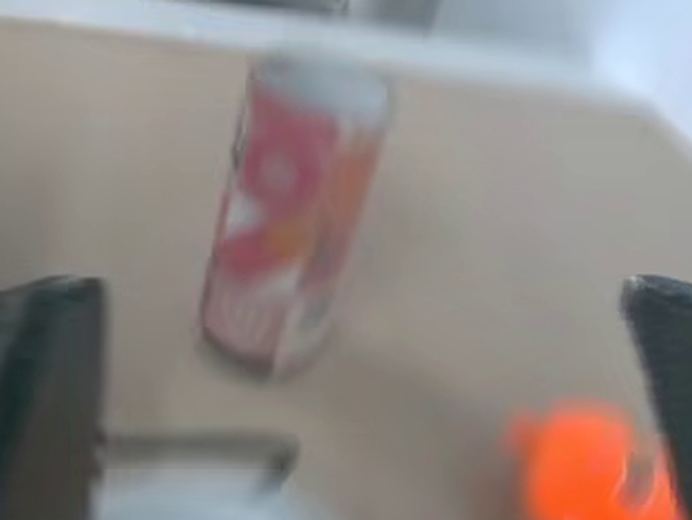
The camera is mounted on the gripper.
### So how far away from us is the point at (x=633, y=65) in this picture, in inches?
about 36.2 inches

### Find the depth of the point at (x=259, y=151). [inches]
about 14.6 inches

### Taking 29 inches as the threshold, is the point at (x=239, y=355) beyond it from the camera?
no

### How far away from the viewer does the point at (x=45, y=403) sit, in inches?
about 2.8 inches

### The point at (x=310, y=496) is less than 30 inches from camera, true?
yes

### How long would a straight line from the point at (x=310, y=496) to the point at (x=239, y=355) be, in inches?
about 2.9 inches

